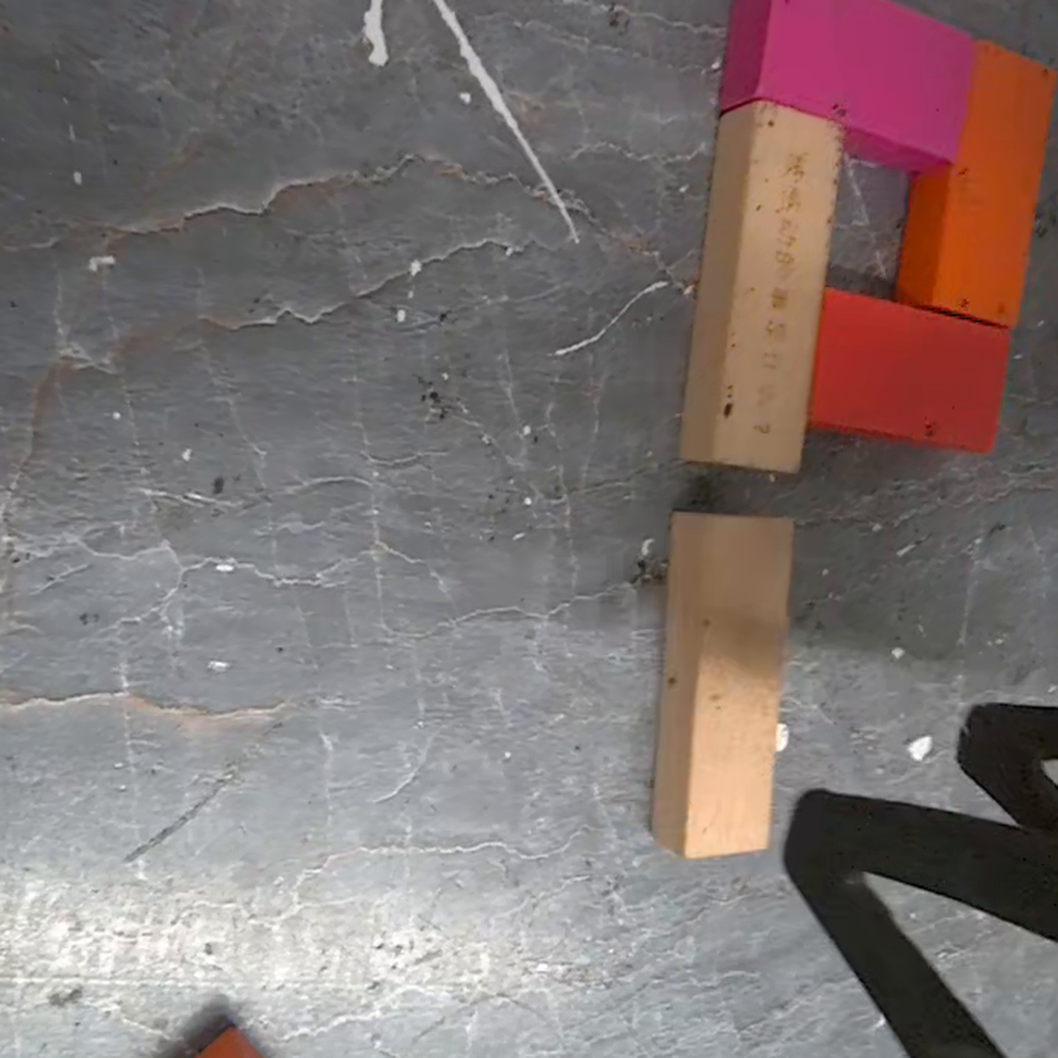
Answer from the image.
Planning a pinch grasp on the tan wooden block located at (724, 550): how wide is it, in cm? Round it. Spell it out.
three centimetres
How far is the tan wooden block located at (724, 550) from where the picture was taken, in cm? Round it. Spell it out.
twenty-three centimetres
how far apart the tan wooden block located at (724, 550) and the magenta block located at (835, 54)
Give it in cm. Round it. Spell it out.
eleven centimetres
Please estimate the real-world length of the tan wooden block located at (724, 550), taking its longest visible dimension. Give it in cm. Round it. Spell it out.
seven centimetres
How far is the magenta block located at (835, 54) from me, looking through this camera, in cm? Round it. Spell it out.
twenty-three centimetres
